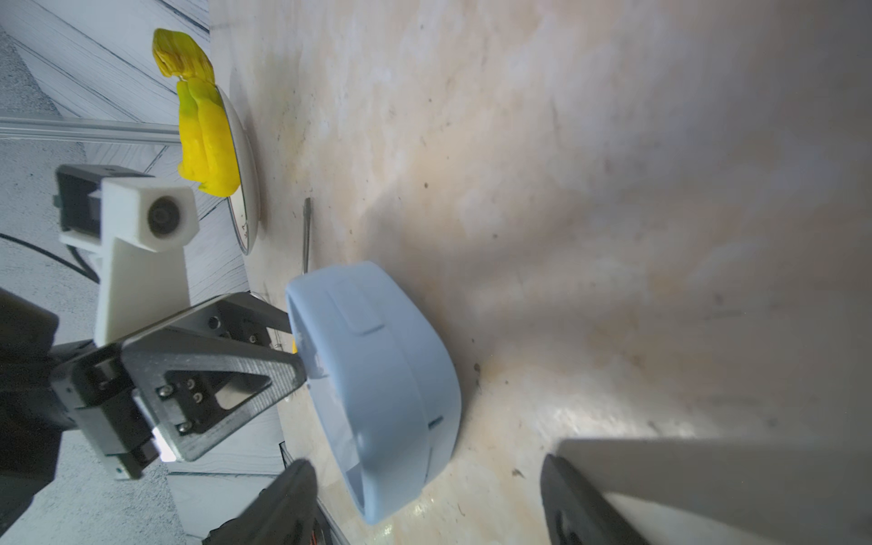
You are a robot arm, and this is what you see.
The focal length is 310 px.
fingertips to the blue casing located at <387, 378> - 2.8 cm
